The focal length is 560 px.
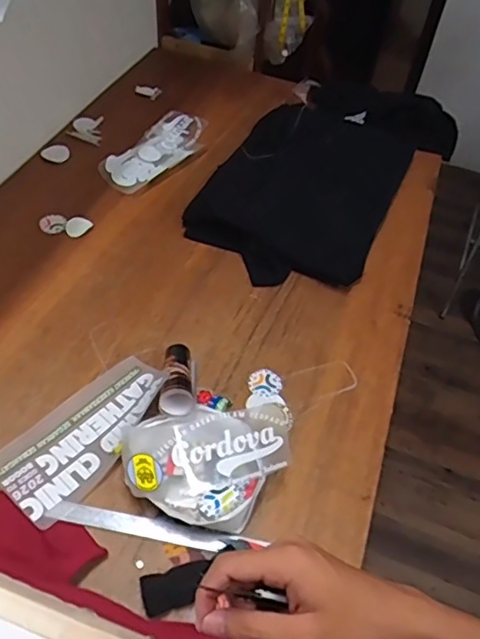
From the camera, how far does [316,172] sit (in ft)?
3.826

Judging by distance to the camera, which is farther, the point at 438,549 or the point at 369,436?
the point at 438,549

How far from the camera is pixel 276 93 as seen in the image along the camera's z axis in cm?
150.9

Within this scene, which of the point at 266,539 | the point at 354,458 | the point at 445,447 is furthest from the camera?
the point at 445,447

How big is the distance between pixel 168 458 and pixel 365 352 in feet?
1.318

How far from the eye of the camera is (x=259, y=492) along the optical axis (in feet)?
2.585

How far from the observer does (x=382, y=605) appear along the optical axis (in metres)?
0.351

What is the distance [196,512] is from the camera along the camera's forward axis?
2.516ft

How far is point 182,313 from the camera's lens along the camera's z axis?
1.023m

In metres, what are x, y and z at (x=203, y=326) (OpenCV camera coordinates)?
(-0.066, 0.012, 1.001)

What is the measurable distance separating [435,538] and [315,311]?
952 millimetres

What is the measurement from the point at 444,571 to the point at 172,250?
117.1 centimetres

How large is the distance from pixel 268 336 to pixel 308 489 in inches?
11.69

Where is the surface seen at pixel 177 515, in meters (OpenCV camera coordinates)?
(-0.084, 0.262, 0.746)

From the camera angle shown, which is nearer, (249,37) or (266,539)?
(266,539)

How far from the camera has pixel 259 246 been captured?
44.30 inches

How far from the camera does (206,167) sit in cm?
126.3

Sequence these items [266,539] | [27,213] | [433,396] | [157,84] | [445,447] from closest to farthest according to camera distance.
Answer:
[266,539]
[27,213]
[157,84]
[445,447]
[433,396]

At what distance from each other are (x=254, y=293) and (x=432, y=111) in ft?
2.453

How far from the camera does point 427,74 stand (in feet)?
7.909

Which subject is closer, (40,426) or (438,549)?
(40,426)

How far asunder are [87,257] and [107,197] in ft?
0.623

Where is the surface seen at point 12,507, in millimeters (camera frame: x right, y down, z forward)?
(-308, 255, 756)
